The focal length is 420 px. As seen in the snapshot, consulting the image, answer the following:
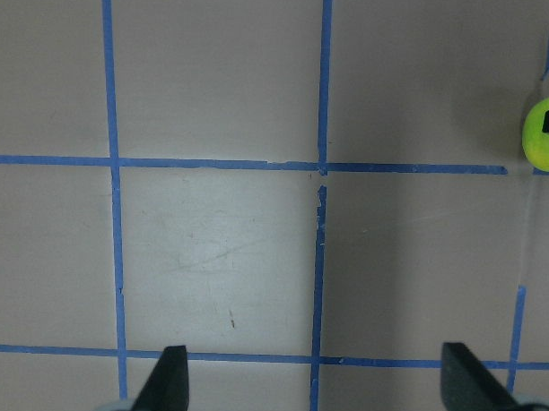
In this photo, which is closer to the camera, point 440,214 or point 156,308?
point 440,214

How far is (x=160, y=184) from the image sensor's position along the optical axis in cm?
48.3

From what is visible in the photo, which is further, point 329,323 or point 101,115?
point 329,323

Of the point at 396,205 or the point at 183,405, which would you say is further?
the point at 396,205

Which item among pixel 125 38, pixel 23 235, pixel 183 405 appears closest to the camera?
pixel 183 405

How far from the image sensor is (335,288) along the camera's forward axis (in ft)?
1.624

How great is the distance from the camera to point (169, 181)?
48.2cm

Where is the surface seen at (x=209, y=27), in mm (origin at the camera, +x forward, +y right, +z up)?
(451, -70, 194)

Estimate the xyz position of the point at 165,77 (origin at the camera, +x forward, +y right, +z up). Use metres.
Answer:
(0.462, -0.121, 0.142)

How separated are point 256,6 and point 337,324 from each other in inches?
14.76

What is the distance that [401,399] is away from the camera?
0.515 meters

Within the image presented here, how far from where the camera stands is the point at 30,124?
18.80 inches

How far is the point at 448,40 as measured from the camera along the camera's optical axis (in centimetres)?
44.3

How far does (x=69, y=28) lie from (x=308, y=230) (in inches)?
13.68

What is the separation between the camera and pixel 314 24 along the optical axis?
44.6 centimetres

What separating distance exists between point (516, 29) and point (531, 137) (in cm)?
12.1

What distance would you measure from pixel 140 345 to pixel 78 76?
326 millimetres

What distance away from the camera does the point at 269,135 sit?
46.8 cm

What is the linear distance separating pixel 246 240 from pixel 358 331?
17.6 cm

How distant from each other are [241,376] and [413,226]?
0.278m

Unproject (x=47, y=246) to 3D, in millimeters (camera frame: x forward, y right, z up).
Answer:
(501, -271, -49)

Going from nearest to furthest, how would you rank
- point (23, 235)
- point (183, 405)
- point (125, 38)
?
point (183, 405), point (125, 38), point (23, 235)

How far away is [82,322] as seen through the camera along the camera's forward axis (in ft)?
1.693
